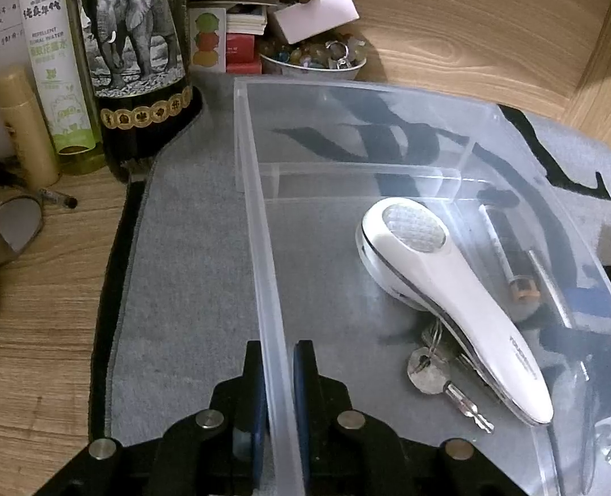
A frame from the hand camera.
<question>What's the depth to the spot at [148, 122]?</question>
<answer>7.3 inches</answer>
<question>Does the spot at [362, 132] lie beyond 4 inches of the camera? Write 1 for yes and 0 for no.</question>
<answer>1</answer>
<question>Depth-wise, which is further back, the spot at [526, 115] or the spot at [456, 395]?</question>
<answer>the spot at [526, 115]</answer>
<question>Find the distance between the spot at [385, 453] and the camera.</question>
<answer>2.5 inches</answer>
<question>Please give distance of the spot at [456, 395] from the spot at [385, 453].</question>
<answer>4.1 inches</answer>
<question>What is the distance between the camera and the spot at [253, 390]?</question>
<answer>3.2 inches</answer>
